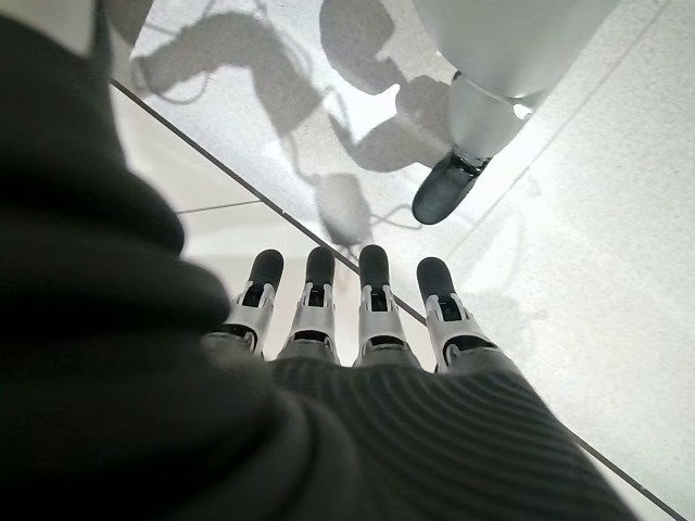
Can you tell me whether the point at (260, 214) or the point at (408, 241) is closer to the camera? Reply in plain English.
The closer one is the point at (260, 214).
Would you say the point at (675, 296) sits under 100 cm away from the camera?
Yes
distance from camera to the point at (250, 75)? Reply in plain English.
Somewhere near 55.4 cm.
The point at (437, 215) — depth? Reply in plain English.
The depth is 52.2 cm.
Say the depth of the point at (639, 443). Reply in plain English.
The point at (639, 443) sits about 57.3 cm away.
